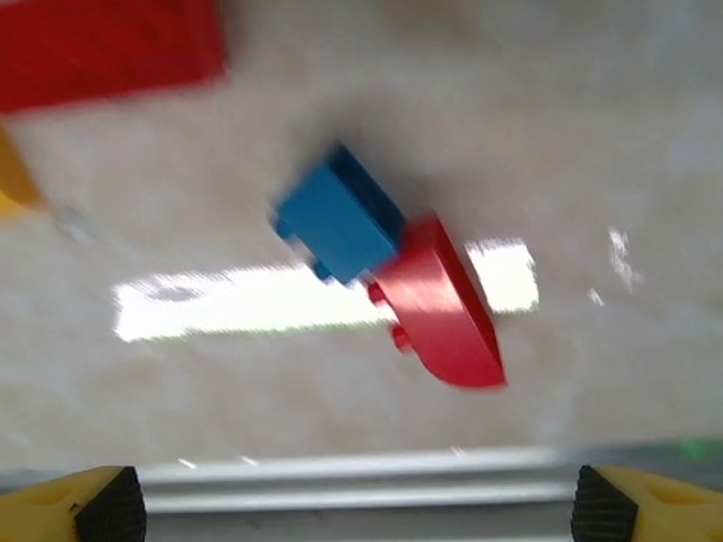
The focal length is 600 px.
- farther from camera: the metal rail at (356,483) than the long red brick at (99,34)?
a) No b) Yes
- b
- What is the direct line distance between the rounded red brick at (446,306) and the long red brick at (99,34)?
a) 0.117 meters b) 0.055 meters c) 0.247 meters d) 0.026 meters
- a
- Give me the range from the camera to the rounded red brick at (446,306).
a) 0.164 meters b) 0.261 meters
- a
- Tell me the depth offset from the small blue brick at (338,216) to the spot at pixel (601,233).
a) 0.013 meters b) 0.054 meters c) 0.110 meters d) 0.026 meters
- d
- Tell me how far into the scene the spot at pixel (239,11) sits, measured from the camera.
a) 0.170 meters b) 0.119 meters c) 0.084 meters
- a
